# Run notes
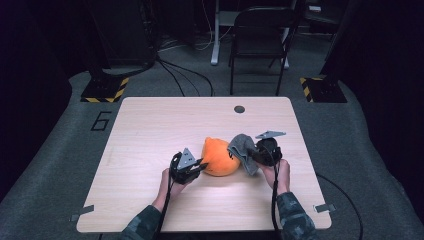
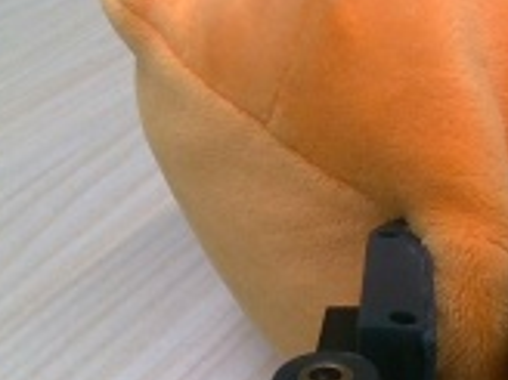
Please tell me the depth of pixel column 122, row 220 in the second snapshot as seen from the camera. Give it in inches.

8.9

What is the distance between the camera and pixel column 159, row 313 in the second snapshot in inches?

7.7

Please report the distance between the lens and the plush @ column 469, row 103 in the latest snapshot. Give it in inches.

3.3

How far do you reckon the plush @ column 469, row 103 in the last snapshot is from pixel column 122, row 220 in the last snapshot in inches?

6.3

